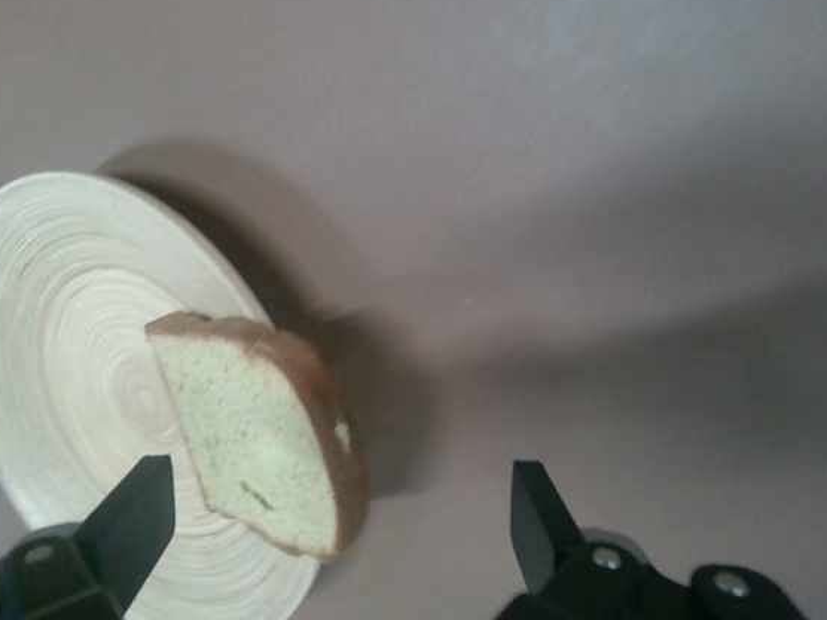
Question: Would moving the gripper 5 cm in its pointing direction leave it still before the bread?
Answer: yes

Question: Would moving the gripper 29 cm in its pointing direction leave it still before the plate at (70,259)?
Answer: no

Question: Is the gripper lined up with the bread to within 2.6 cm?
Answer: no

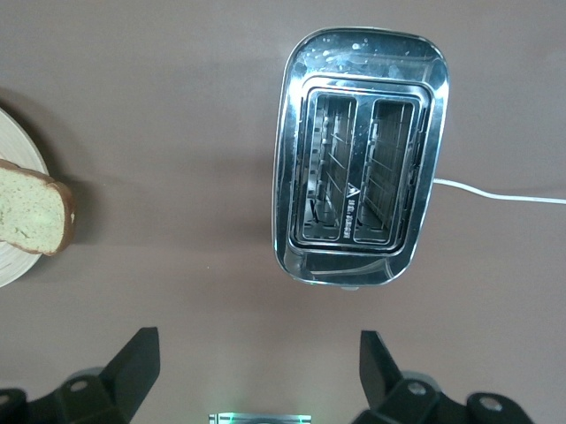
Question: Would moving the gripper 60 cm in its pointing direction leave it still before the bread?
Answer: no

